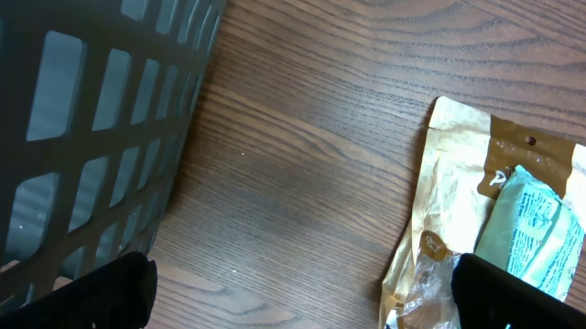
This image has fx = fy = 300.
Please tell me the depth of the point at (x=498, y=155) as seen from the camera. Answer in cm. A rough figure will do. 21 centimetres.
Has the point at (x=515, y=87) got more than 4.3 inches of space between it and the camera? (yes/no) Yes.
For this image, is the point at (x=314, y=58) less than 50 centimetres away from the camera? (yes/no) Yes.
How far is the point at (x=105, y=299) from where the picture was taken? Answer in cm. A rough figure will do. 7 centimetres.
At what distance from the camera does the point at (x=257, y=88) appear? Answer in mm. 233 millimetres.
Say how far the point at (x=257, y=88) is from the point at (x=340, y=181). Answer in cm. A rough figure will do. 10 centimetres.
